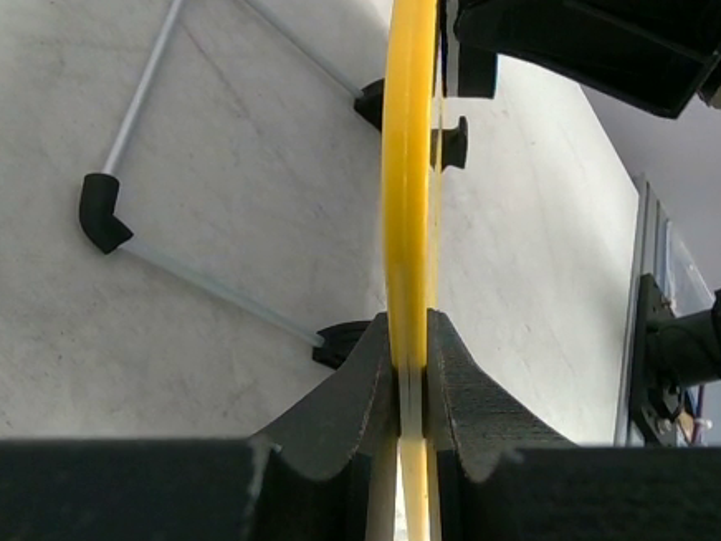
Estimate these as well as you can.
Question: Report the depth value at point x=298, y=119.
Answer: 31.3 cm

Question: the camera and point x=23, y=424 more than 40 cm apart? (Y/N)
Answer: N

Question: What is the depth value of point x=290, y=111?
Answer: 31.1 cm

